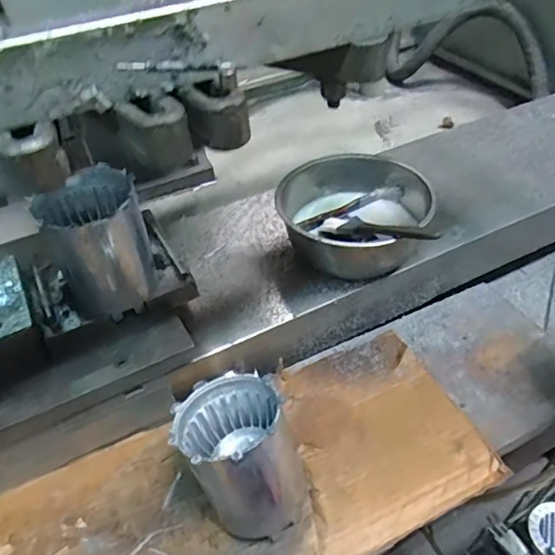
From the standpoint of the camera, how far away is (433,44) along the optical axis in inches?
45.64

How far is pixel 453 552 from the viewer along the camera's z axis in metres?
1.04

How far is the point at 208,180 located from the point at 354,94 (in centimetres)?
44.3

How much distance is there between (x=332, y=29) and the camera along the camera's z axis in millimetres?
324

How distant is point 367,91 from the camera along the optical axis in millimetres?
1223

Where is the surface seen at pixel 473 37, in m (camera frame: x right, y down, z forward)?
(0.442, -0.539, 1.177)

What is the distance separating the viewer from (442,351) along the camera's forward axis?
0.60 meters

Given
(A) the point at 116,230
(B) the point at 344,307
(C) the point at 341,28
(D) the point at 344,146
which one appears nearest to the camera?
(C) the point at 341,28

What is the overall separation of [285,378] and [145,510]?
19.8 cm

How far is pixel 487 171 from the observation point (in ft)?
2.71

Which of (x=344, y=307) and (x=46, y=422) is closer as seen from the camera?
(x=46, y=422)

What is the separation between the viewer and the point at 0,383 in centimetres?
49.2

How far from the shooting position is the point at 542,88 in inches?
42.32

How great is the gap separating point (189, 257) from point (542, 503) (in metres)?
0.62

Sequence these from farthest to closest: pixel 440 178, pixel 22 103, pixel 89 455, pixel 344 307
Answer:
pixel 440 178, pixel 344 307, pixel 89 455, pixel 22 103

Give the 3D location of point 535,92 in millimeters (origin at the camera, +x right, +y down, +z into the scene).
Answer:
(543, -389, 1092)

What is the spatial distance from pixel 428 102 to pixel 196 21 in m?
1.07

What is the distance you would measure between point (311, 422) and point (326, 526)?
0.11m

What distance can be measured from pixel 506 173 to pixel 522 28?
1.445 feet

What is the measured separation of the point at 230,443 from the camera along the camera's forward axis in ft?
1.55

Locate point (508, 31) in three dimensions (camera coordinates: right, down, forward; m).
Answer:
(0.479, -0.508, 1.083)

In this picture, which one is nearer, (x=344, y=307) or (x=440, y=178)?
(x=344, y=307)

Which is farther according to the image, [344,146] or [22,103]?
[344,146]
